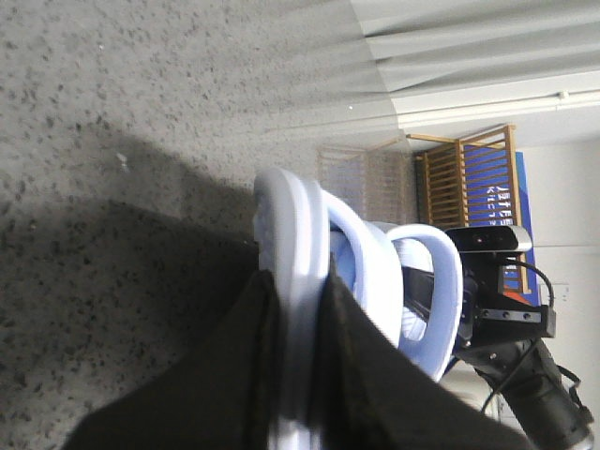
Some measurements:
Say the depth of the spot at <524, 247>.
0.417 m or so.

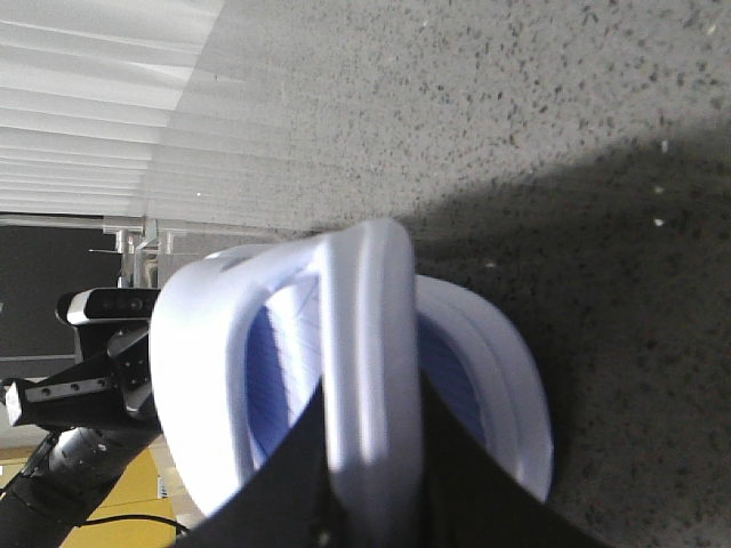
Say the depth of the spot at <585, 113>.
0.156 m or so.

